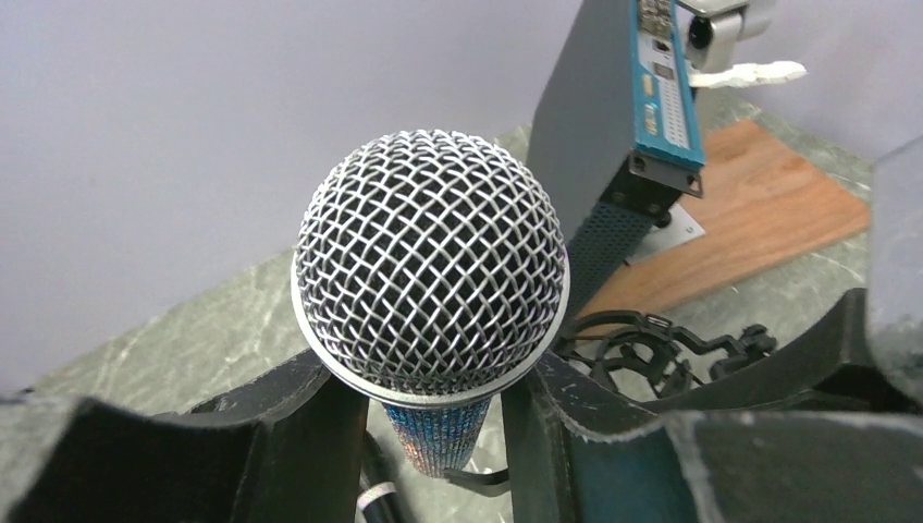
[request] Could a parallel gripper set to 30mm close around the glitter-handled microphone? Write 1 for yes and 0 for no.
[reply] 0
[request] What is the distance between the camera and the glitter-handled microphone in mm?
[reply] 80
